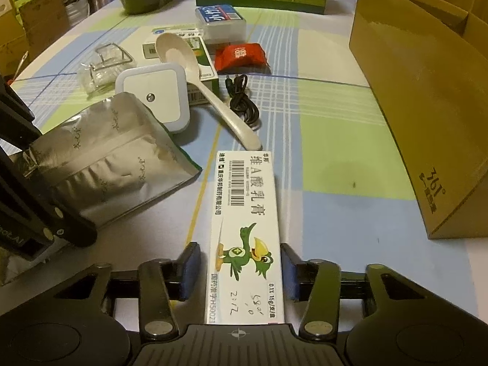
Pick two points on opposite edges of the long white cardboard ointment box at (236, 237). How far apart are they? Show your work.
Physical span ~ 3.5 cm
Endpoints: (210, 237), (279, 237)
Span in pixels = 279 - 210 = 69 px
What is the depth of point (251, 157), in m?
0.176
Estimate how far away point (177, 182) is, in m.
0.197
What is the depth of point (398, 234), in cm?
17.9
